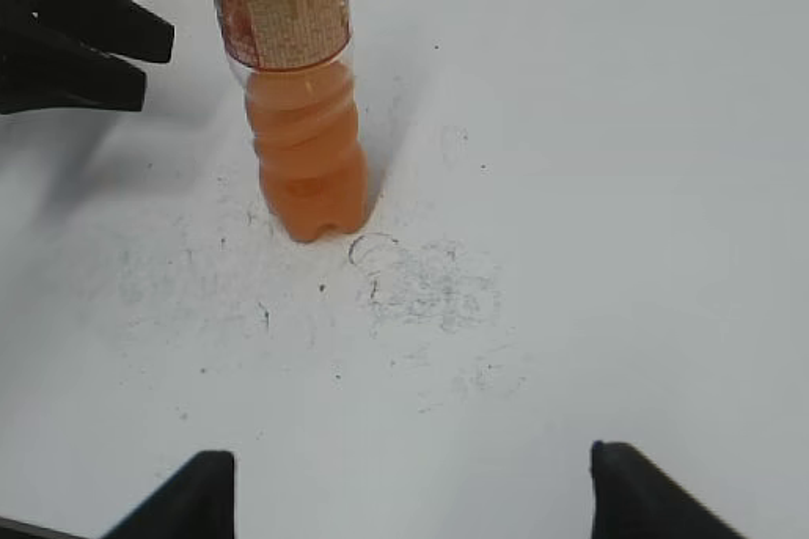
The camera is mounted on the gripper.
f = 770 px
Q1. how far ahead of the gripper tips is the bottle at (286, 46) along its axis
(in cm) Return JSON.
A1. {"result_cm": 24.6}

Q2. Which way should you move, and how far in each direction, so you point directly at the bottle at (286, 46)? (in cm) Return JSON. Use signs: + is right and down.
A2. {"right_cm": -4.8, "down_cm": -5.4}

